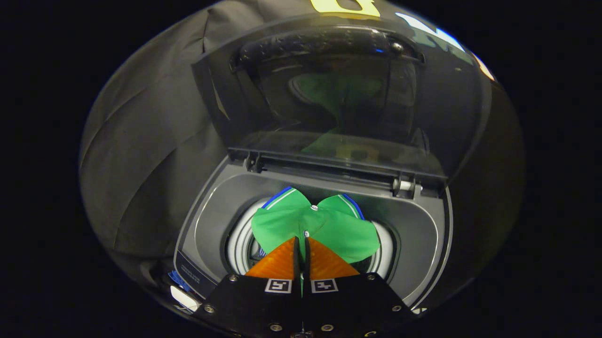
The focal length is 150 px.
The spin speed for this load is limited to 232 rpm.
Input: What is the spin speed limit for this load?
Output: 232 rpm
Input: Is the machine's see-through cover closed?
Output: No, it is raised open.
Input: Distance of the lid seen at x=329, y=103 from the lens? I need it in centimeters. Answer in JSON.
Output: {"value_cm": 14.9}
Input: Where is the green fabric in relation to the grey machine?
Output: The green fabric is over the machine's opening, partly inside it.
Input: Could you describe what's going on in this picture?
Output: A gripper with two orange fingertips is holding a piece of green fabric with blue and white edging over an open grey machine that looks like a top-loading washer. The machine's dark see-through cover is raised, and dark fabric hangs behind it. The view is a round fisheye image with black corners.
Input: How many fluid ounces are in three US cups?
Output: There are 24 US fluid ounces in three US cups.
